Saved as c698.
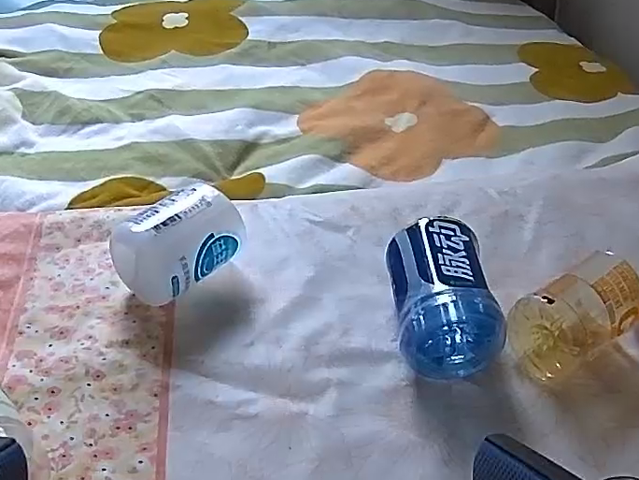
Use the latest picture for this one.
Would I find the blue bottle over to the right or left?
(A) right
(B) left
A
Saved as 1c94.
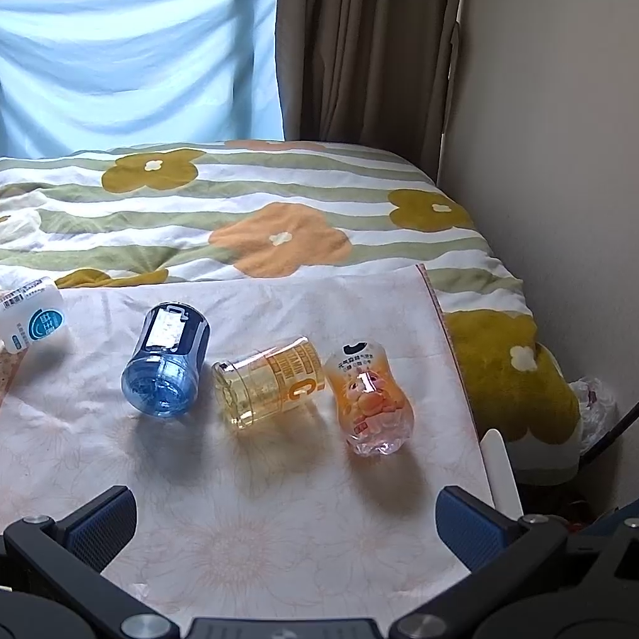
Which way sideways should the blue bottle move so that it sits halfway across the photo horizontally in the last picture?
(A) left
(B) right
B
